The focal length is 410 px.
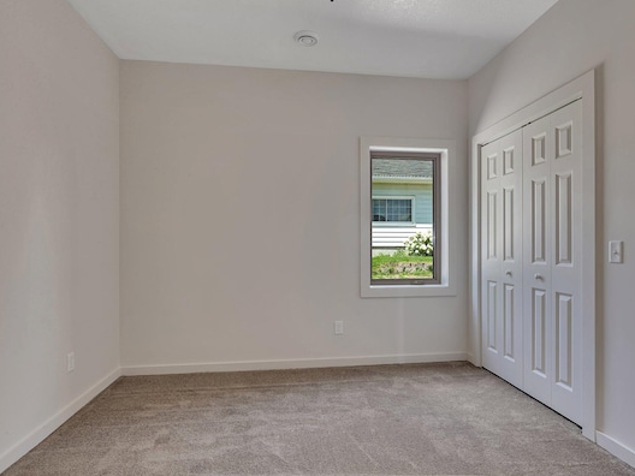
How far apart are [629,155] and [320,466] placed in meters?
2.28

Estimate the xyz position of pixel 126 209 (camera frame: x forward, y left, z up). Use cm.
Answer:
(355, 163, 24)

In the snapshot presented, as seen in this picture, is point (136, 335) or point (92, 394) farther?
point (136, 335)

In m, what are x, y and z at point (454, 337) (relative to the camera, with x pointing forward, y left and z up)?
(3.89, -1.33, -0.96)

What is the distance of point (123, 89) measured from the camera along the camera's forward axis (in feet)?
11.7

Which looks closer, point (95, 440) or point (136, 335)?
point (95, 440)

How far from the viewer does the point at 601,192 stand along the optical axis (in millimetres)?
2252

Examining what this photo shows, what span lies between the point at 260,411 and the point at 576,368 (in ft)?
6.72

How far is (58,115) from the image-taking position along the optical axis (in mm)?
2618

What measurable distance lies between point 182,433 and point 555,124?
308cm

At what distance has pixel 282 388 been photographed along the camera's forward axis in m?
3.19

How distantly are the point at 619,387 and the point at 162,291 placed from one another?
3317 mm

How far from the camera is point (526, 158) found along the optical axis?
2974 mm

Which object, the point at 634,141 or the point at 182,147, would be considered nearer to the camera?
the point at 634,141

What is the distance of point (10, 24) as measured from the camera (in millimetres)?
2152

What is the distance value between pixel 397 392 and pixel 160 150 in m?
2.82

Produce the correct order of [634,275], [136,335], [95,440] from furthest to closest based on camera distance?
[136,335]
[95,440]
[634,275]

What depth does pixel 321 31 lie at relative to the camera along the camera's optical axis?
304 centimetres

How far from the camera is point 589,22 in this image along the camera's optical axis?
2.35 metres

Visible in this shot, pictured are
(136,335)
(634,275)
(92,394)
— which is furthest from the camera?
(136,335)

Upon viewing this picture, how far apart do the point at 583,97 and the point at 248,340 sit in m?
3.10

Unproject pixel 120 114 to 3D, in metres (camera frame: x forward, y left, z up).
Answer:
(3.56, 1.69, 1.06)

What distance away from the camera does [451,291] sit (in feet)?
12.7
